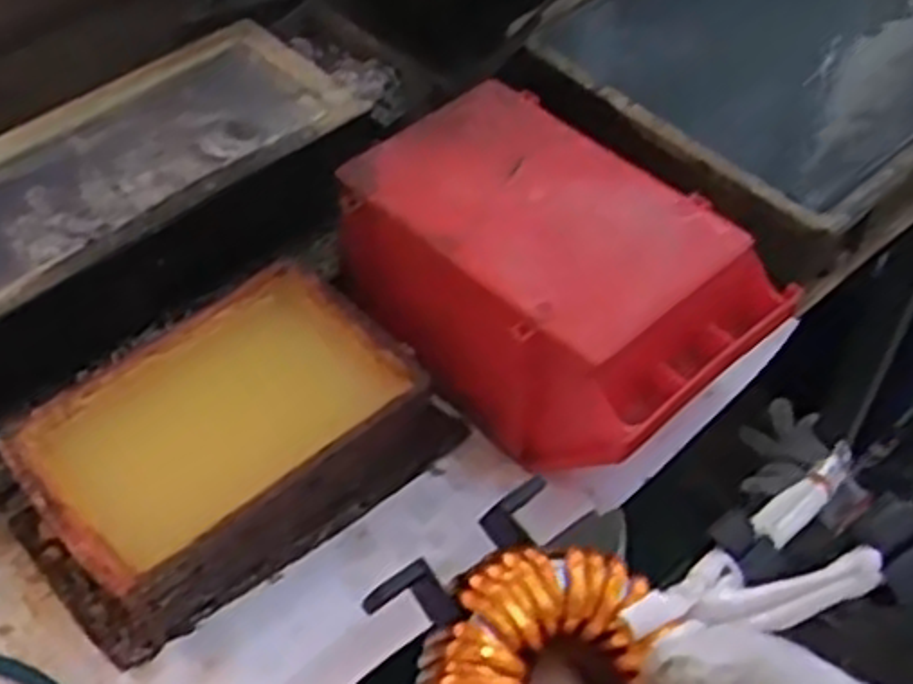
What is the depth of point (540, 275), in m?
0.612
